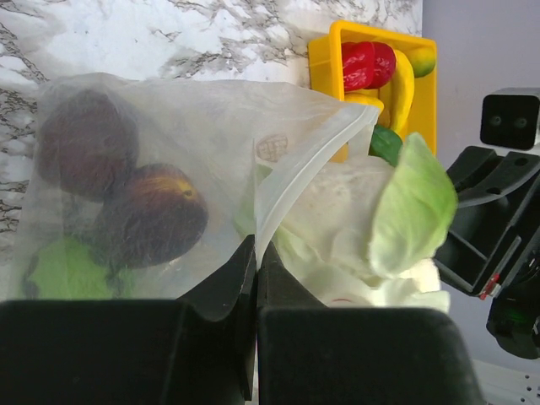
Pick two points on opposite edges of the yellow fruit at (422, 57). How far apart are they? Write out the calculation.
Actual size ≈ 5.3 cm
Edge pixels: (419, 48), (429, 73)
Size in pixels = √((429 - 419)² + (73 - 48)²) = 27 px
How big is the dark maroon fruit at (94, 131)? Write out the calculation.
Actual size ≈ 9.0 cm
Edge pixels: (65, 191), (111, 99)
Size in pixels = √((111 - 65)² + (191 - 99)²) = 103 px
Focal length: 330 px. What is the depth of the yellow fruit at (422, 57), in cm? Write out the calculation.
Depth = focal length · actual size / size in pixels = 330 · 5.3 / 27 = 64.8 cm
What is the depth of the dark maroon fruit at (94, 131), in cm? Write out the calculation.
Depth = focal length · actual size / size in pixels = 330 · 9.0 / 103 = 28.8 cm
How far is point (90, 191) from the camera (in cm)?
28.3
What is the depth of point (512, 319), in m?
0.29
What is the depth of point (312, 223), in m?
0.16
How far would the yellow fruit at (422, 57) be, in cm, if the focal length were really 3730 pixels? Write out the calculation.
Depth = focal length · actual size / size in pixels = 3730 · 5.3 / 27 = 732.2 cm
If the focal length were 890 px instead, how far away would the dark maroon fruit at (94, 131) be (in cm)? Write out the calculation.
Depth = focal length · actual size / size in pixels = 890 · 9.0 / 103 = 77.8 cm
